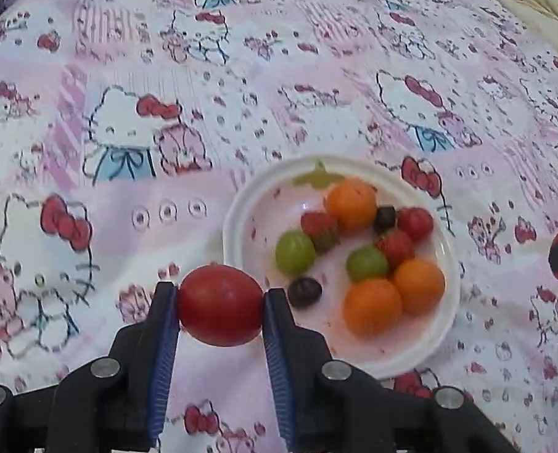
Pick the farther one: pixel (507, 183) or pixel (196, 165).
Pixel (507, 183).
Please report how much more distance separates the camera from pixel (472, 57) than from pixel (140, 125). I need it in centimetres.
About 21.6cm.
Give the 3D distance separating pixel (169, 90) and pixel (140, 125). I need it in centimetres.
About 6.4cm.
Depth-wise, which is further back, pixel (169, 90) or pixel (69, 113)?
Pixel (169, 90).
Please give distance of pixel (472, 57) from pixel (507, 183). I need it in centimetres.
About 29.5cm.
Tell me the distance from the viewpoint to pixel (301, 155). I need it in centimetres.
About 33.2cm.
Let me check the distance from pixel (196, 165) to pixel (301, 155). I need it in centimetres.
About 9.3cm.
